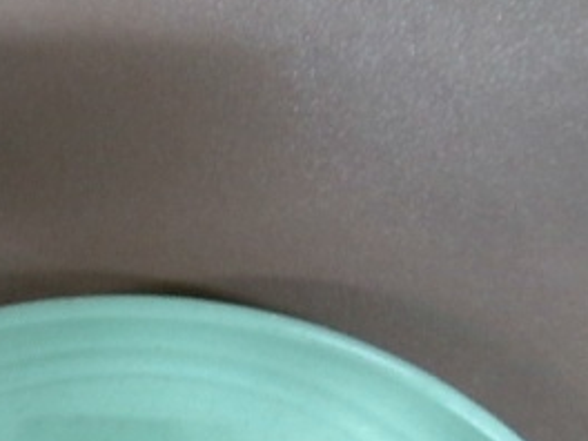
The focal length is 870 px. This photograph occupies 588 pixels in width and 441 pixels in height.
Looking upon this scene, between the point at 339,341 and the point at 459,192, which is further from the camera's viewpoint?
the point at 459,192

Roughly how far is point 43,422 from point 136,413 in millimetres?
18

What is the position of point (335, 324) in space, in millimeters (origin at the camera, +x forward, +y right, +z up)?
(164, 7, -20)

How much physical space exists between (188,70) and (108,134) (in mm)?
18

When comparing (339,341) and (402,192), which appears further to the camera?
(402,192)

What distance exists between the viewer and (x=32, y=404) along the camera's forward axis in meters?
0.153

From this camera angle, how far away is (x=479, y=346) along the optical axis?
167 mm

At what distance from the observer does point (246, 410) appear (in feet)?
0.518

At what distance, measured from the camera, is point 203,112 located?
0.155 meters

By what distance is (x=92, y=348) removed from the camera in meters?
0.148

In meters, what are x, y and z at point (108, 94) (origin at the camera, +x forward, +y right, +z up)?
(0.152, -0.033, 0.022)

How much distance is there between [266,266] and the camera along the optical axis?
0.160 meters

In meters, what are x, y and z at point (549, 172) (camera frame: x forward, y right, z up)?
(0.165, 0.045, 0.008)

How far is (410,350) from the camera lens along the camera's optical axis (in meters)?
0.166

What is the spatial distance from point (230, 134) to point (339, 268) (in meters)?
0.031

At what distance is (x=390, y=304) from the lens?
0.539ft

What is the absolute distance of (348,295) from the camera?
0.163 metres

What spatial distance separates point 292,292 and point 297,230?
12 millimetres

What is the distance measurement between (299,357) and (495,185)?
0.157ft

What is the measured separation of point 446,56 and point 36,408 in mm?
96
